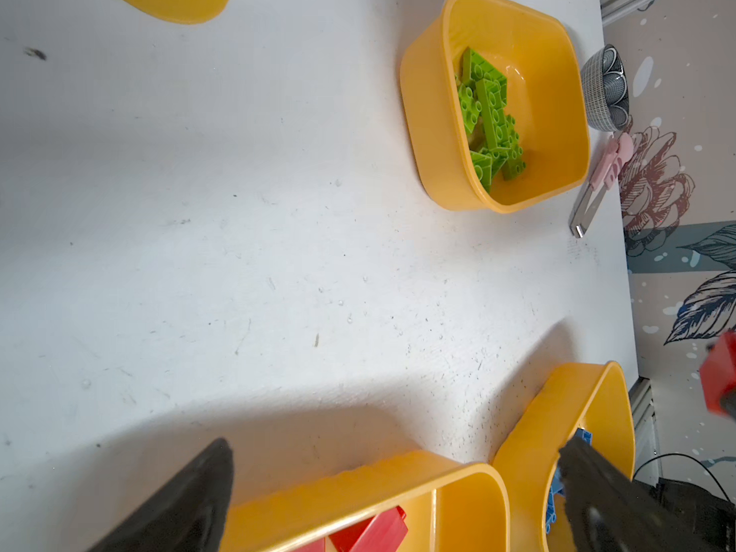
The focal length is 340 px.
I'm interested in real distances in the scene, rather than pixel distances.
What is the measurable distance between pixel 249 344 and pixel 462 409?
0.703 ft

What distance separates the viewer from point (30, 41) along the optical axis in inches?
6.28

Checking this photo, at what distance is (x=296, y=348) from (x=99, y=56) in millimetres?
177

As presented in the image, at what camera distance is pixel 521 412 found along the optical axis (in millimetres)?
385

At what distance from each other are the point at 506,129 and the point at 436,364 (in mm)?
232

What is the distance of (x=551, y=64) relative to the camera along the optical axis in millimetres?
365

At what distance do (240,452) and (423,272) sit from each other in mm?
182

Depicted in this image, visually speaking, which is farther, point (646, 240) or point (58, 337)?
point (646, 240)

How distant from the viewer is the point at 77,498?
0.169m

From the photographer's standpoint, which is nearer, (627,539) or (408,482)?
(627,539)

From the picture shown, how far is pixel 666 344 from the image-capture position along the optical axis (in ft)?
2.123

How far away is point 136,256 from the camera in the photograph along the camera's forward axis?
0.593ft

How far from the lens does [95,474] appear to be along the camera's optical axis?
172 mm

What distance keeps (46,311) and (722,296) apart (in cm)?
88.3

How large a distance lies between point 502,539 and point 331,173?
28.4cm

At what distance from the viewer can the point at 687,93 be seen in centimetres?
54.8

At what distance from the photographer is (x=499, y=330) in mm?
364

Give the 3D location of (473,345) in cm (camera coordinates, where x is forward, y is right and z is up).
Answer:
(33.7, 10.8, -6.5)

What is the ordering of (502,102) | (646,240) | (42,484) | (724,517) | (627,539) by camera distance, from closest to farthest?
(627,539), (42,484), (502,102), (724,517), (646,240)

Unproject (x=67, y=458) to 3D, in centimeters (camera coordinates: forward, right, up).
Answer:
(16.7, -13.3, -7.6)

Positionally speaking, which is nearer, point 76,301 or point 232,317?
point 76,301

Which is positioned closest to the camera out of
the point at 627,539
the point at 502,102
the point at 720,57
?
the point at 627,539

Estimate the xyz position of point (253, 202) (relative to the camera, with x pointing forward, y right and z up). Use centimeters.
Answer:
(21.4, -7.0, 4.3)
